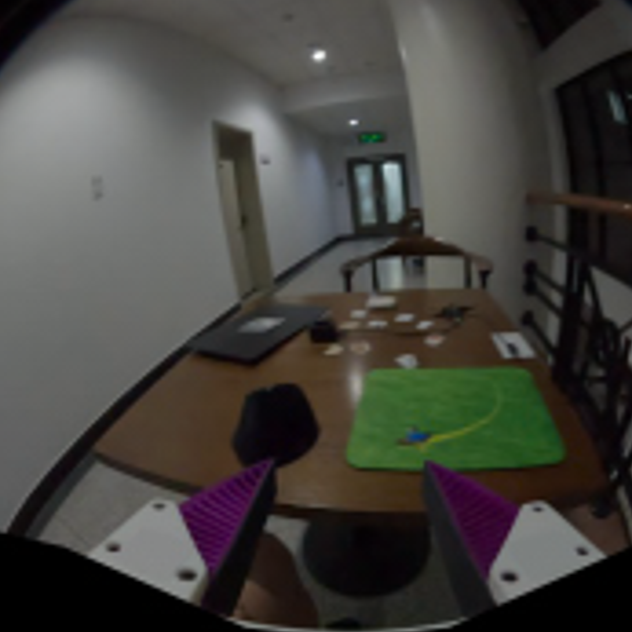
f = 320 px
<question>Need the farther of the spot at (330, 195) and the spot at (202, 199) from the camera. Answer in a sentence.</question>
<answer>That's the spot at (330, 195).</answer>
<question>is the camera less than 0.8 m away from the spot at (484, 235)</question>
<answer>No</answer>
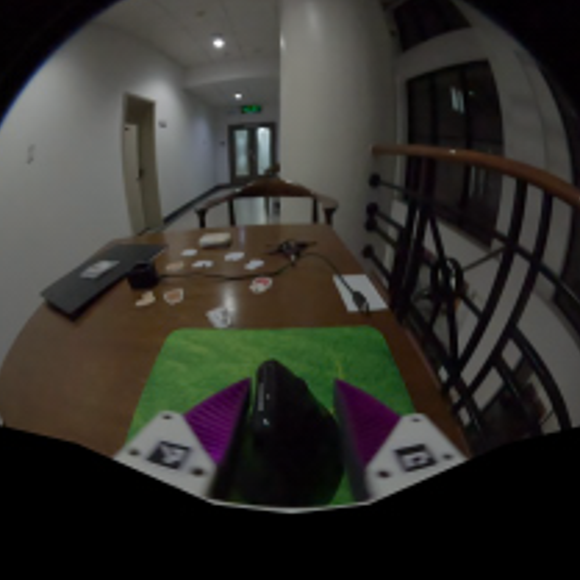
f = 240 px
<question>Need the farther of the spot at (345, 492) and the spot at (406, 234) from the camera. Answer in a sentence.</question>
<answer>That's the spot at (406, 234).</answer>
<question>is the camera less than 0.4 m away from the spot at (112, 376)</question>
<answer>Yes</answer>
